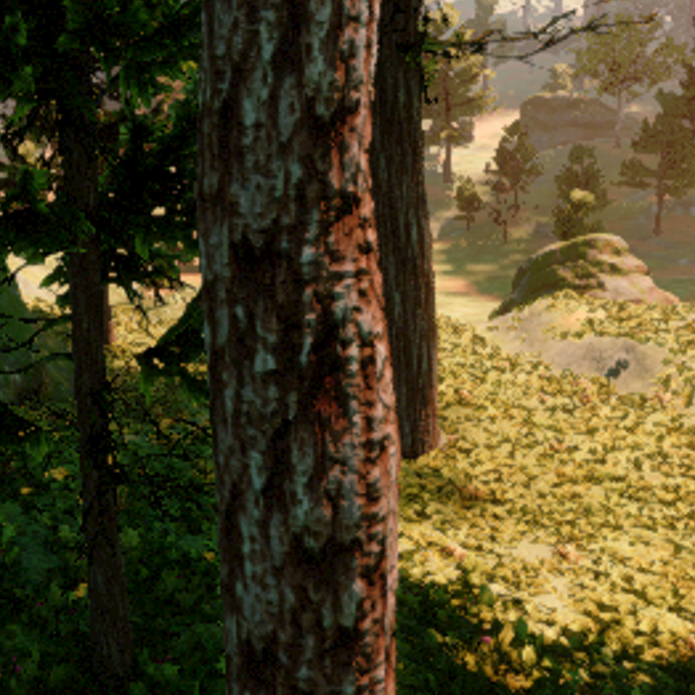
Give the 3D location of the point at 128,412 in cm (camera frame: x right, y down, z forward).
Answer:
(-667, 194, 2594)

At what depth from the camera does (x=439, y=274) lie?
51711mm

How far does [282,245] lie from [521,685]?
9.05 m

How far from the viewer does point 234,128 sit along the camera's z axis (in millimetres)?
3871

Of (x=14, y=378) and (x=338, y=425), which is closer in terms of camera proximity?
(x=338, y=425)

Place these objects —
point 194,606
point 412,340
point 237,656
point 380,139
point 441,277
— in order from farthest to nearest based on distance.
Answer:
point 441,277 → point 412,340 → point 380,139 → point 194,606 → point 237,656

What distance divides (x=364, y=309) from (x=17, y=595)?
9231 mm

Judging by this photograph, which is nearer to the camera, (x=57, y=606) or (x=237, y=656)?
(x=237, y=656)

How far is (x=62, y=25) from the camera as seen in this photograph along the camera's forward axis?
607cm

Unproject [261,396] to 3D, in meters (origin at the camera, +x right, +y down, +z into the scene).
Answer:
(-0.44, 0.22, 4.27)

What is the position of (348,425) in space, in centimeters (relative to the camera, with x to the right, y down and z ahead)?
(-3, 34, 433)

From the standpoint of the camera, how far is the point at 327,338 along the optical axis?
4.18 m

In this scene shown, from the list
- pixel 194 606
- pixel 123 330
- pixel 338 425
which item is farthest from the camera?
pixel 123 330

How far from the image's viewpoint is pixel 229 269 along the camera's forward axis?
4.14 m

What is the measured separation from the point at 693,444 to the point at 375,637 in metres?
19.6

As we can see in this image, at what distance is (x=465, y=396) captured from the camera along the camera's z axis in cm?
2755

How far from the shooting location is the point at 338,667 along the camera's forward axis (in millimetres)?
4782

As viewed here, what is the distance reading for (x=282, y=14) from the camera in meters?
3.60

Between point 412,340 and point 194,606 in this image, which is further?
point 412,340

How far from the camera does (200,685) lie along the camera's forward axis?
10311 mm

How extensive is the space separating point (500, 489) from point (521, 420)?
4.40m

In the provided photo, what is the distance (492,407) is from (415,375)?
4579mm

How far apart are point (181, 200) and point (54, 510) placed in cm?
912
